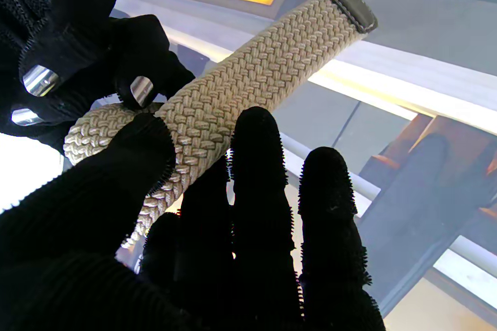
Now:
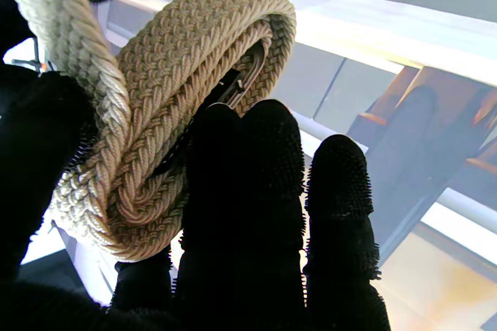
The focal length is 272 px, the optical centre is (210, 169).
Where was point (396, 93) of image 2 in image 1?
[409, 138]
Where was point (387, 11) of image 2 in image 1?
[401, 60]
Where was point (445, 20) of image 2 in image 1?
[457, 73]
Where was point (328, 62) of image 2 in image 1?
[342, 104]
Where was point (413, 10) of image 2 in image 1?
[426, 62]
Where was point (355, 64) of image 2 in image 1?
[369, 108]
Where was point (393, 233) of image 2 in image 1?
[404, 277]
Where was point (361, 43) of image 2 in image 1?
[375, 88]
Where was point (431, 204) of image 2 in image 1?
[443, 251]
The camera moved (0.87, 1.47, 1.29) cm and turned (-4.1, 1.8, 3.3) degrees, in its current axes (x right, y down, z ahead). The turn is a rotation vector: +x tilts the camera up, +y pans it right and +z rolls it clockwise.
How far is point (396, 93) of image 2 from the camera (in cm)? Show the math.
In image 1: (409, 138)
Lens distortion: small
Without the rotation = (409, 138) rotated by (4.1, -1.8, -3.3) degrees = (396, 108)
Disparity in y = 108 - 93 = 15 px
Pixels from centre = 108 - 169 = -61 px
Depth = (focal length × move down - pixels from centre × move ahead) / disparity = (272 × 1.47 - (-61) × 1.29) / 15 = (399.84 - (-78.69)) / 15 = 478.53 / 15 = 31.9 cm
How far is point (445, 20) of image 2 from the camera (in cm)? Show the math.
In image 1: (457, 73)
Lens distortion: too large to triangulate
Estimated depth ≈ 28.0 cm
